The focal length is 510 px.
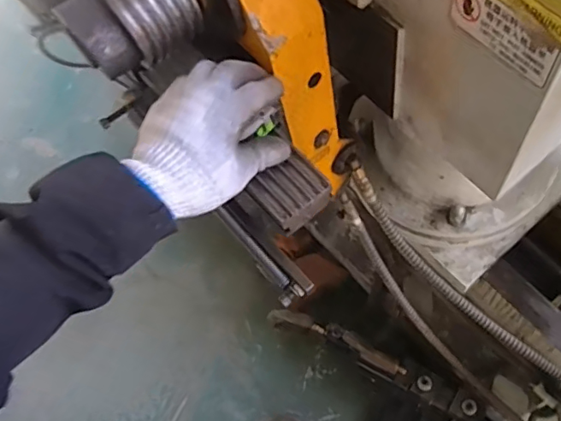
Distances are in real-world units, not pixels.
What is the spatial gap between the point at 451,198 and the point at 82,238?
62.1 centimetres

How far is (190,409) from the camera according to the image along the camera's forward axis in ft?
4.916

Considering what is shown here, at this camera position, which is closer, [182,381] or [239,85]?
[239,85]

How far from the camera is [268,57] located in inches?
20.46

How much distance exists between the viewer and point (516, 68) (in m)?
0.451

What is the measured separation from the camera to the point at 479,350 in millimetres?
1165

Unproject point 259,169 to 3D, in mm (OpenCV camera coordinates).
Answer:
(-17, -38, 513)

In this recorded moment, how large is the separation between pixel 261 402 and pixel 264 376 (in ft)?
0.240

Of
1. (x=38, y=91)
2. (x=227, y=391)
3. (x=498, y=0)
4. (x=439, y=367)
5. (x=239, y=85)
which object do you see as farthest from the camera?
(x=38, y=91)

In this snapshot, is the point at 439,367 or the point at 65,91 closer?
the point at 439,367

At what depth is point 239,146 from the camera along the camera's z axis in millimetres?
496

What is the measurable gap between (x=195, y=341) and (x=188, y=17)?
1239 mm

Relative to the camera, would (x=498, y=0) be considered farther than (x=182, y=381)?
No

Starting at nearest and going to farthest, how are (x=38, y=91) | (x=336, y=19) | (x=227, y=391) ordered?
(x=336, y=19) < (x=227, y=391) < (x=38, y=91)

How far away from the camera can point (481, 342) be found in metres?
1.166

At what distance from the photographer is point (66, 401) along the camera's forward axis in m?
1.526

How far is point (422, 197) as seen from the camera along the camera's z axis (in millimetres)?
875

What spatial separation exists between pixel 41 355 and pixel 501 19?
1.547 meters

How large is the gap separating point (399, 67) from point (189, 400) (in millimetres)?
1228

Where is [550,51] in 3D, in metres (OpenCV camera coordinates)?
(0.223, -0.131, 0.405)

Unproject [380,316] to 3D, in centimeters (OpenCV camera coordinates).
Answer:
(27.4, 28.8, 134.1)

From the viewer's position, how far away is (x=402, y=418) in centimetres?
134.3

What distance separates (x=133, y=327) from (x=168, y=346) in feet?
0.395
